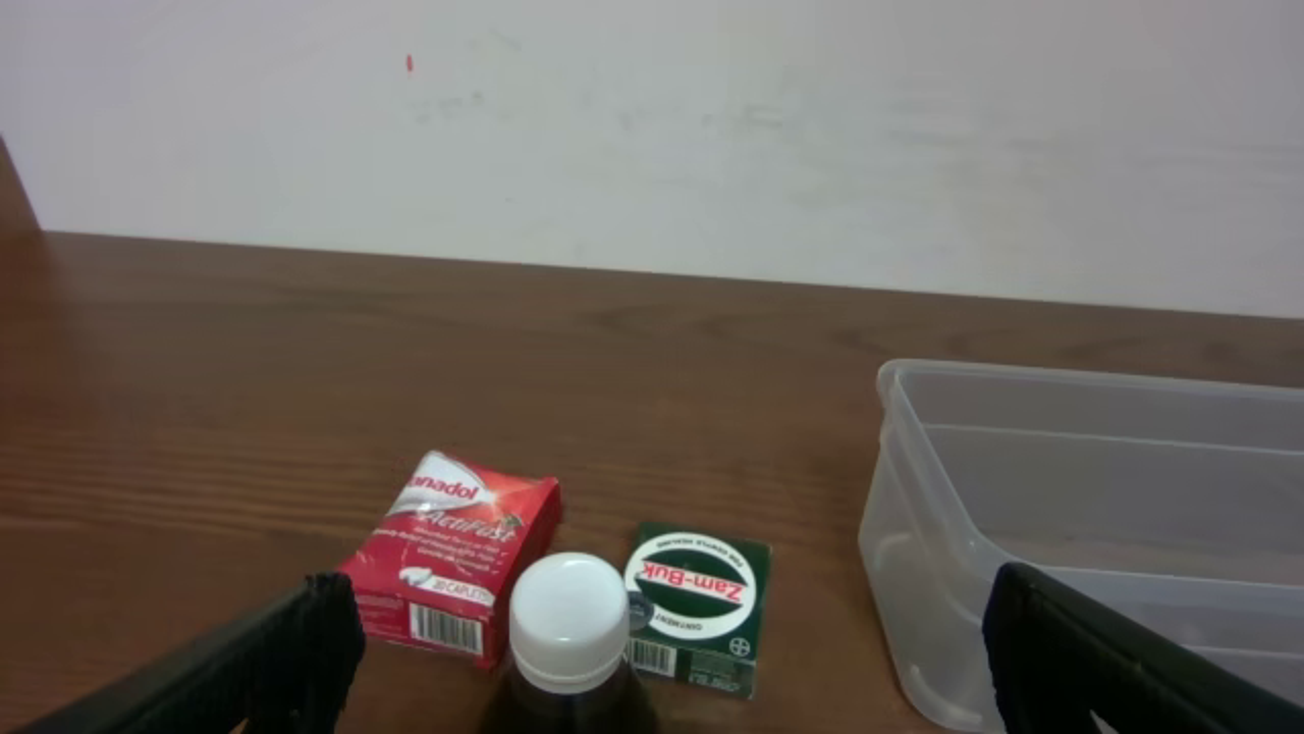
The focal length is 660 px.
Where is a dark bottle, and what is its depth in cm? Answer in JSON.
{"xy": [567, 690], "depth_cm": 16.5}
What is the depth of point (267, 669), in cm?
7.3
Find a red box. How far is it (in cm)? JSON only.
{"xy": [473, 518], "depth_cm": 29.0}
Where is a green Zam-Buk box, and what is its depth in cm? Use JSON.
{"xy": [695, 571], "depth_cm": 28.6}
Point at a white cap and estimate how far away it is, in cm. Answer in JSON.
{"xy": [567, 594], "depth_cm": 16.8}
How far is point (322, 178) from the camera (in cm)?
58.2
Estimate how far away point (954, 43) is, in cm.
52.1
